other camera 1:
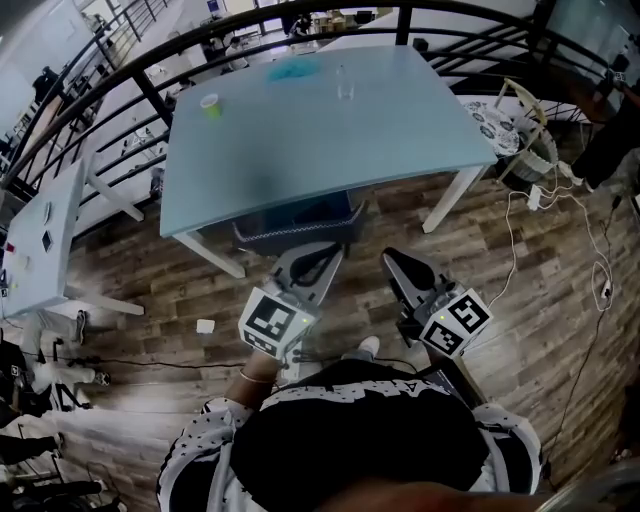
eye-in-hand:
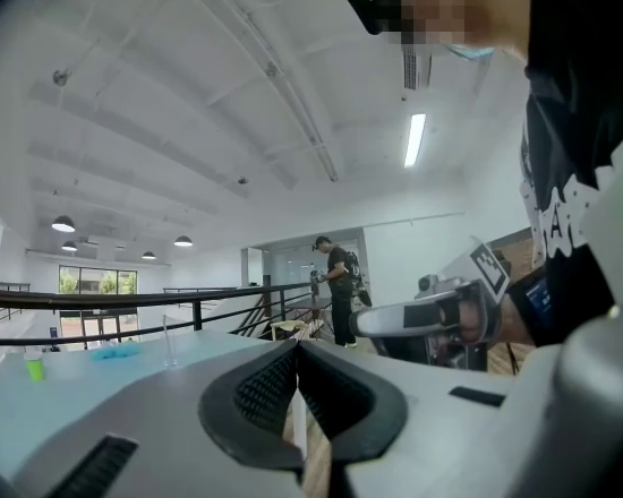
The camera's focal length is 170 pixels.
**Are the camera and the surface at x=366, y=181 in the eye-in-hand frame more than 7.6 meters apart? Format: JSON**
{"result": false}

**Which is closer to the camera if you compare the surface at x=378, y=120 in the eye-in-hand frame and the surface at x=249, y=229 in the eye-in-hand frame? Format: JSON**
{"result": "surface at x=378, y=120 in the eye-in-hand frame"}

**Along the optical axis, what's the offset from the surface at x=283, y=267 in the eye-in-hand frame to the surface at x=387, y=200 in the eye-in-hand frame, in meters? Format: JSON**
{"result_m": -2.37}

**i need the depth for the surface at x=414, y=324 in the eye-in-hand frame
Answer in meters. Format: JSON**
{"result_m": 0.13}

